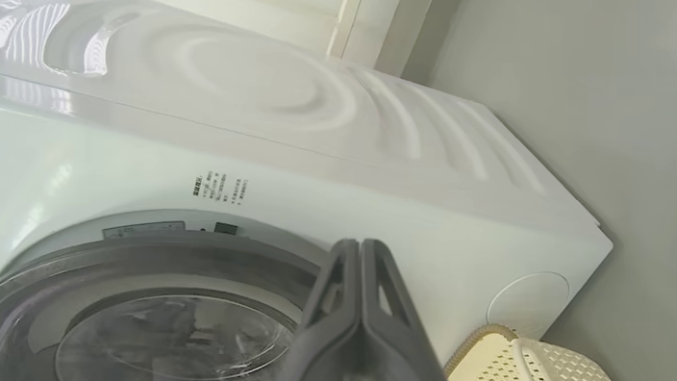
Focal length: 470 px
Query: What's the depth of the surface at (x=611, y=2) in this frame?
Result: Approximately 0.702 m.
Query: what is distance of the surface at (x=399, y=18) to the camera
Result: 1.368 m or so.
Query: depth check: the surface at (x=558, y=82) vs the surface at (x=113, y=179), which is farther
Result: The surface at (x=558, y=82) is deeper.
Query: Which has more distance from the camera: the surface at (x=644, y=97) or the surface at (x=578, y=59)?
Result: It's the surface at (x=578, y=59).
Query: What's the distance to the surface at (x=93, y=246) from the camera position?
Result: I'd say 0.420 m.
